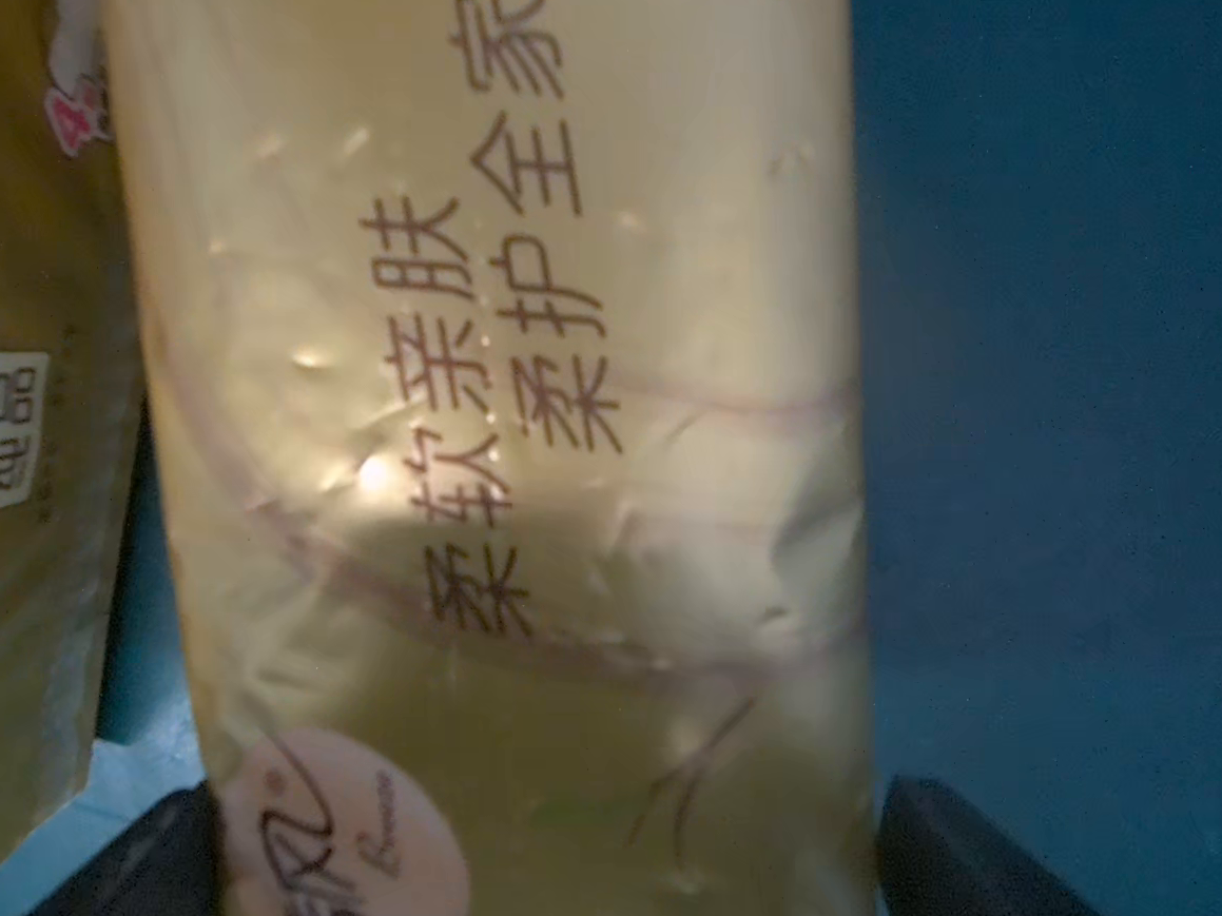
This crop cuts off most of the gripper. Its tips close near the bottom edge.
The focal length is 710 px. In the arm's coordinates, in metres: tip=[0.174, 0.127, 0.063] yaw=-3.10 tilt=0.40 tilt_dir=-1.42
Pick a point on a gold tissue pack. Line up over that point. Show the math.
Gold tissue pack: pixel (479, 71)
Where the gripper would land: (548, 847)
Offset right in the image ≈ -0.007 m
Offset up in the image ≈ 0.087 m
Image right, in the arm's axes = (cos(yaw), sin(yaw)) = (cos(-3.10), sin(-3.10)) = (-0.999, -0.042)
Image up, in the arm's axes = (-sin(yaw), cos(yaw)) = (0.042, -0.999)
Move = offset right × image right + offset up × image up = -0.007 × (-0.999, -0.042) + 0.087 × (0.042, -0.999) = (0.011, -0.087) m
Target = tip + move = (0.174, 0.127) + (0.011, -0.087) = (0.185, 0.040) m
Distance to move = √(0.011² + (-0.087)²) = 0.088 m
Lined up before the move (within 0.02 m)? 0.088 ≥ 0.02, so no
